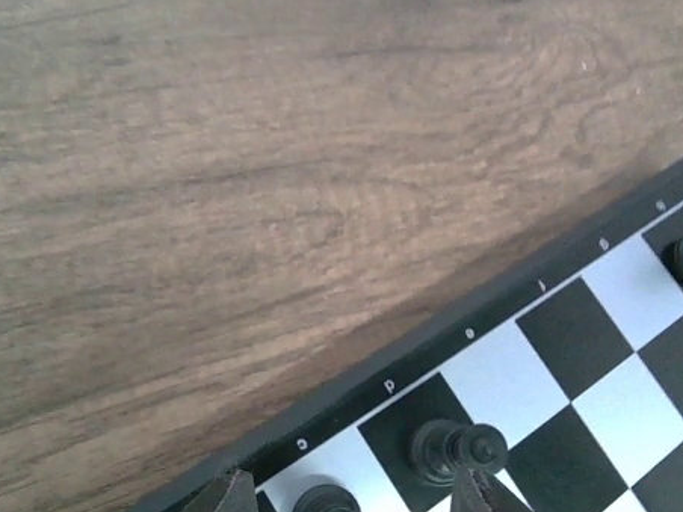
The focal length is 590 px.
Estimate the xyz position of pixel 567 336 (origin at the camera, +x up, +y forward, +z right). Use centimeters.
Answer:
(-2.7, 19.4, 7.5)

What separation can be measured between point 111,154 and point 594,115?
7.59 inches

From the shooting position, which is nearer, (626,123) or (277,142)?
(277,142)

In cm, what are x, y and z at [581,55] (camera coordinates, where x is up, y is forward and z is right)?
(8.8, 26.2, 10.5)

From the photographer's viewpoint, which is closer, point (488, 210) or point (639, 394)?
point (639, 394)

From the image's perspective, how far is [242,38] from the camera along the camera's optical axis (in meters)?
0.233

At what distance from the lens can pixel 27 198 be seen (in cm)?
19.6

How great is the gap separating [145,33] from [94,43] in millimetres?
19

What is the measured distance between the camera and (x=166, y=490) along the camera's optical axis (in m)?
0.158

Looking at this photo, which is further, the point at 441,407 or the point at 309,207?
the point at 309,207

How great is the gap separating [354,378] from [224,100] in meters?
0.114

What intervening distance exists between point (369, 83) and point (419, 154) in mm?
35

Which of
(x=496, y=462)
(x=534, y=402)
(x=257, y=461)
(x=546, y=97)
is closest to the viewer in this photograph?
(x=496, y=462)

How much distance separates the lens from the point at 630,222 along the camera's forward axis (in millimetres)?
214

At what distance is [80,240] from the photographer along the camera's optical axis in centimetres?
19.4

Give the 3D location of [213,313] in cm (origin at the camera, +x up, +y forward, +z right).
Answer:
(-1.9, 19.3, -4.2)

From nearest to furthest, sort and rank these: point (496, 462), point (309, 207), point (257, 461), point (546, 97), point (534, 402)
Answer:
point (496, 462)
point (257, 461)
point (534, 402)
point (309, 207)
point (546, 97)

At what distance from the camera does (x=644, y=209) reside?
21.8 centimetres

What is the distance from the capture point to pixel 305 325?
0.646 feet

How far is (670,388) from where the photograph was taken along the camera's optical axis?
0.193m

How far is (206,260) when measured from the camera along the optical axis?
0.199m

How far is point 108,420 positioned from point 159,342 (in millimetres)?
28

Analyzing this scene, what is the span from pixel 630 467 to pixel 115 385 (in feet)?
0.536
